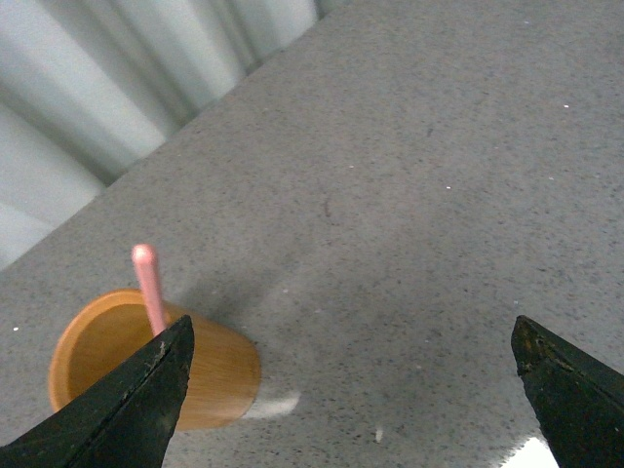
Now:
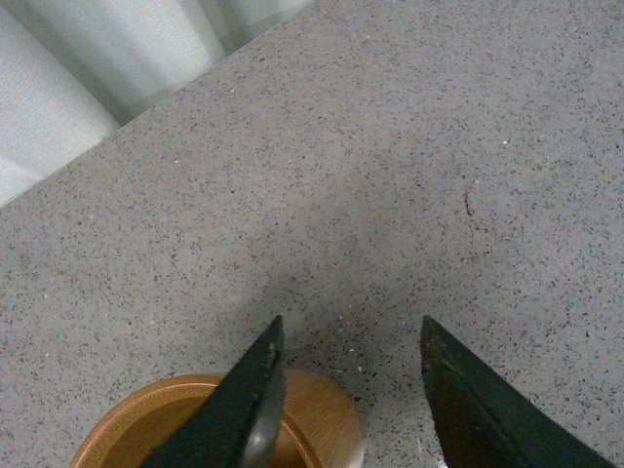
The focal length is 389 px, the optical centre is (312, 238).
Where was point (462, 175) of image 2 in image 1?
[324, 192]
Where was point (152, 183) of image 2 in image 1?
[127, 222]
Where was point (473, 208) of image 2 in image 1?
[330, 211]
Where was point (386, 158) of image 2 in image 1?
[277, 187]
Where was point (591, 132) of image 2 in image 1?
[405, 153]
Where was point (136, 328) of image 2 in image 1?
hidden
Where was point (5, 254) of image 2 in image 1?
[30, 282]
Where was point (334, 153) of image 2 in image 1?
[244, 188]
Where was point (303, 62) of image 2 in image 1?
[225, 131]
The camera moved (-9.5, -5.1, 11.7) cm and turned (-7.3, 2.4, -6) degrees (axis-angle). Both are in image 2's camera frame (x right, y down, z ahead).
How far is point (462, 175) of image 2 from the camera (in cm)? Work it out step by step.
Match in image 1: (324, 192)
Lens distortion: small
Corrected for the turn = (324, 192) rotated by (7.3, -2.4, 6) degrees = (315, 142)
Shift in x = 315 − 462 = -147 px
Pixels from centre = 315 − 312 = 3 px
Depth = (focal length × move right − pixels from centre × move ahead) ÷ shift = (389 × (-9.5) − 3 × 11.7) ÷ (-147) = (-3695.5 − 35.1) ÷ (-147) = -3730.6 ÷ (-147) = 25.4 cm
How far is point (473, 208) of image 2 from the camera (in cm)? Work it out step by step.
Match in image 1: (330, 211)
Lens distortion: small
Corrected for the turn = (330, 211) rotated by (7.3, -2.4, 6) degrees = (319, 162)
Shift in x = 319 − 473 = -154 px
Pixels from centre = 319 − 312 = 7 px
Depth = (focal length × move right − pixels from centre × move ahead) ÷ shift = (389 × (-9.5) − 7 × 11.7) ÷ (-154) = (-3695.5 − 81.9) ÷ (-154) = -3777.4 ÷ (-154) = 24.5 cm
